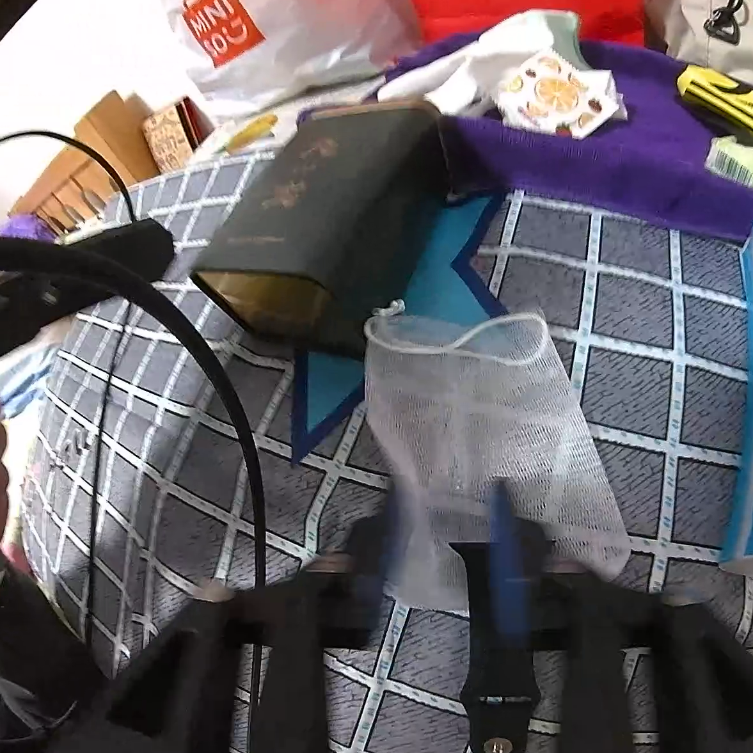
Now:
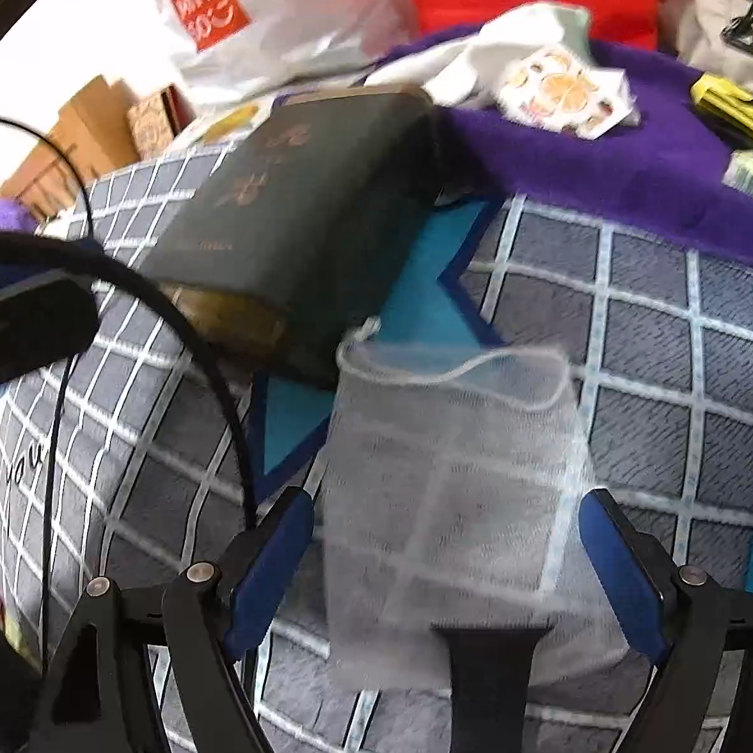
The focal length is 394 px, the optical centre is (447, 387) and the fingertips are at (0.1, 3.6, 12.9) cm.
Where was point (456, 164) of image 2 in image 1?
[463, 165]
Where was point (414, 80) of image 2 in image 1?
[422, 93]
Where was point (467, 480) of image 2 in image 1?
[479, 427]
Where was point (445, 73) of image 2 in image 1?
[449, 83]
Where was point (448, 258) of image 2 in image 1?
[459, 245]
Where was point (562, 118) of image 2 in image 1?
[556, 118]
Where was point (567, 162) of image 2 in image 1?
[561, 159]
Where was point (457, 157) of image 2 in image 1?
[463, 159]
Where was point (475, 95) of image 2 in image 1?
[477, 102]
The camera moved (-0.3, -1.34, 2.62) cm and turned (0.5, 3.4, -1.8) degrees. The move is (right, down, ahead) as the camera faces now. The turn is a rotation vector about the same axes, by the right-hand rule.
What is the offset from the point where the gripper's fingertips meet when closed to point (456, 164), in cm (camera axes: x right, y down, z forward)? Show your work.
Same point in image 1: (463, 165)
Lens distortion: too large to triangulate
Depth: about 16.1 cm
Right of the camera: about 0.4 cm
Down from the camera: about -10.3 cm
Offset = (right, down, depth) - fingertips = (0.4, -10.3, 16.1) - (0.1, 3.6, 12.9) = (0.3, -13.9, 3.2) cm
Is that point where the fingertips would close? no
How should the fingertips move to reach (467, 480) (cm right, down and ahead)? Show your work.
Same point in image 1: (479, 427)
Lens distortion: small
Without the rotation = (479, 427) rotated by (-0.5, -3.4, 1.8) degrees = (454, 431)
Parallax in y = 431 - 480 = -49 px
Pixels from centre = 431 - 387 = 44 px
Depth = (focal length * move down - pixels from centre * move ahead) / parallax = (394 * (-1.34) - 44 * 2.62) / (-49) = (-527.96 - 115.28) / (-49) = -643.24 / (-49) = 13.1 cm
Right of the camera = (x - centre x) * depth / focal length = (467 - 447) * 13.1 / 394 = 0.7 cm
Down from the camera = (y - centre y) * depth / focal length = (480 - 387) * 13.1 / 394 = 3.1 cm
Offset = (right, down, depth) - fingertips = (0.7, 3.1, 13.1) - (0.1, 3.6, 12.9) = (0.6, -0.5, 0.2) cm
Is that point where the fingertips would close? yes
